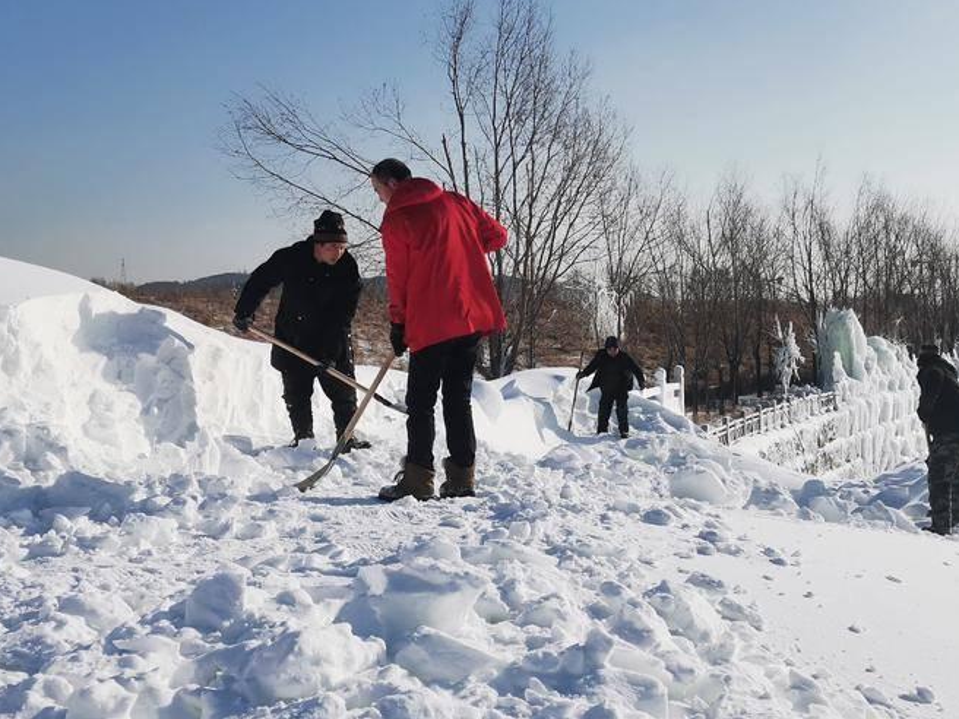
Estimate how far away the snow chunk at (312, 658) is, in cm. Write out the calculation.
Edges: (246, 682), (380, 644)
True size ≈ 31.8 cm
Apparent size = √((380 − 246)² + (682 − 644)²) = 139 px
Focal length ≈ 820 px
Distance from the camera = focal length × true size ÷ apparent size = 820 × 31.8 ÷ 139 = 187.6 cm
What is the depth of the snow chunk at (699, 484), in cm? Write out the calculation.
Edges: (669, 477), (729, 489)
True size ≈ 37.9 cm
Apparent size = √((729 − 669)² + (489 − 477)²) = 61 px
Distance from the camera = focal length × true size ÷ apparent size = 820 × 37.9 ÷ 61 = 509.5 cm
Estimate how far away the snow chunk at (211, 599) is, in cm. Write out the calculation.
Edges: (218, 571), (217, 630)
True size ≈ 16.0 cm
Apparent size = √((218 − 217)² + (630 − 571)²) = 59 px
Distance from the camera = focal length × true size ÷ apparent size = 820 × 16.0 ÷ 59 = 222.4 cm
